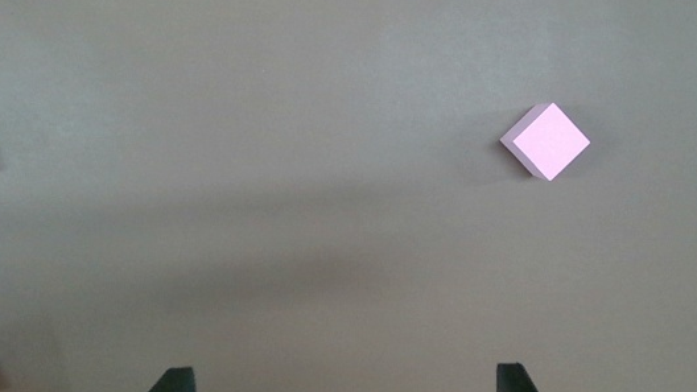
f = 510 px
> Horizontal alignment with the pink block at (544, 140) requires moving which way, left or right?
It's right for the pink block at (544, 140).
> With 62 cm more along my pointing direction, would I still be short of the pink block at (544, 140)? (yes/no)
no
